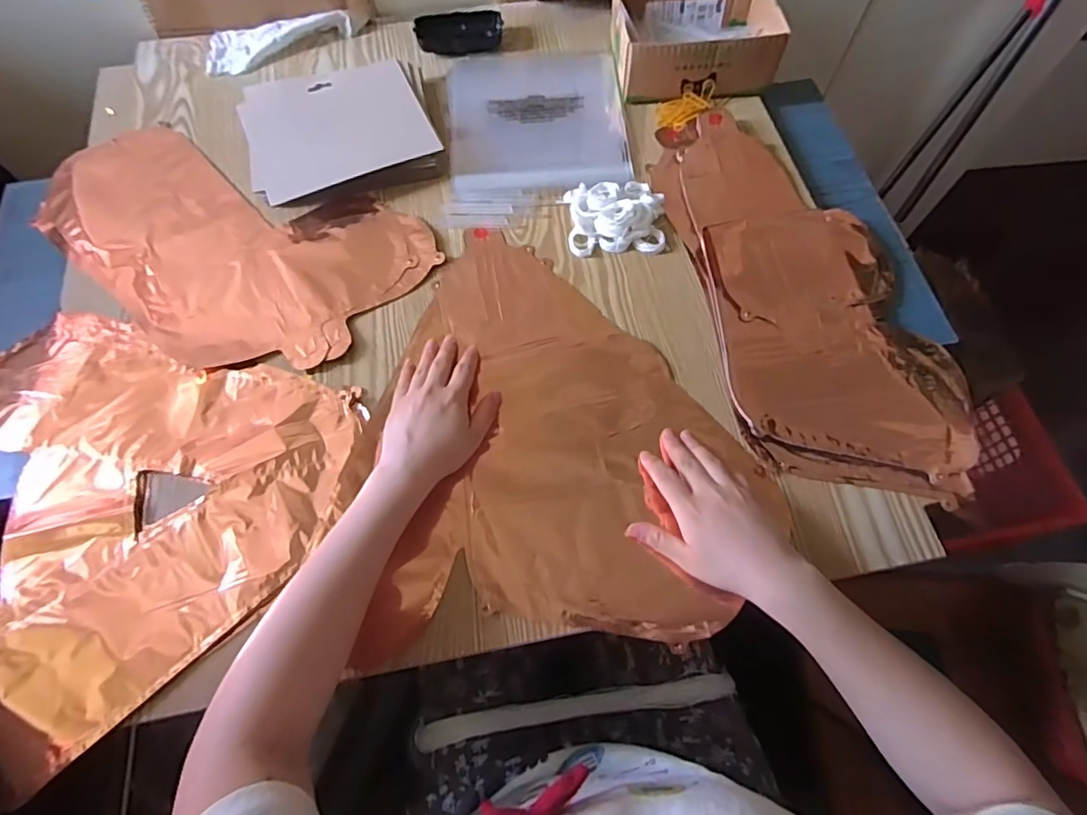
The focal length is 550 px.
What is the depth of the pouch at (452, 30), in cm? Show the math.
Endpoints: (413, 32), (503, 28)
True size ≈ 11.7 cm
Size in the image = √((503 − 413)² + (32 − 28)²) = 90 px
Depth = focal length × true size ÷ size in the image = 550 × 11.7 ÷ 90 = 71.5 cm
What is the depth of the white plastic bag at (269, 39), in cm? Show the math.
Endpoints: (205, 58), (352, 29)
True size ≈ 18.9 cm
Size in the image = √((352 − 205)² + (58 − 29)²) = 150 px
Depth = focal length × true size ÷ size in the image = 550 × 18.9 ÷ 150 = 69.3 cm
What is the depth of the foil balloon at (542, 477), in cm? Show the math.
Endpoints: (500, 234), (503, 614)
True size ≈ 35.4 cm
Size in the image = √((503 − 500)² + (614 − 234)²) = 380 px
Depth = focal length × true size ÷ size in the image = 550 × 35.4 ÷ 380 = 51.2 cm
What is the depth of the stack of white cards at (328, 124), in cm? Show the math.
Endpoints: (250, 180), (429, 119)
True size ≈ 21.5 cm
Size in the image = √((429 − 250)² + (180 − 119)²) = 189 px
Depth = focal length × true size ÷ size in the image = 550 × 21.5 ÷ 189 = 62.6 cm
